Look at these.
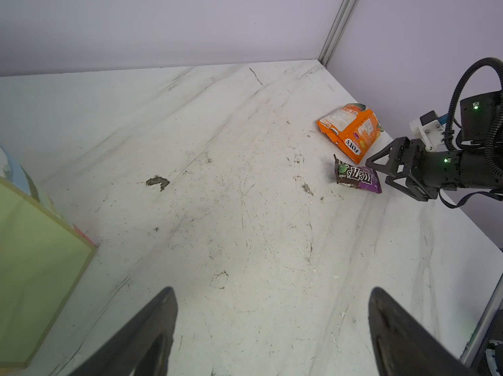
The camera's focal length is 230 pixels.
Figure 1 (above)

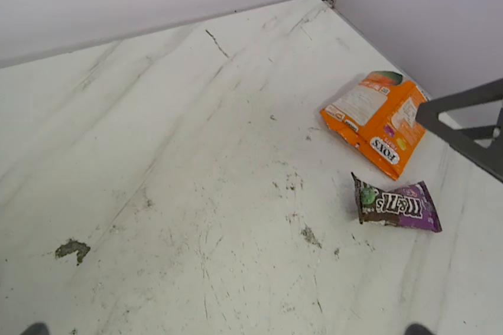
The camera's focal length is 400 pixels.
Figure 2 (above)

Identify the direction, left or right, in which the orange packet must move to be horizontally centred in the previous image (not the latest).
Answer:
Left.
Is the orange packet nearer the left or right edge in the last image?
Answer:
Right.
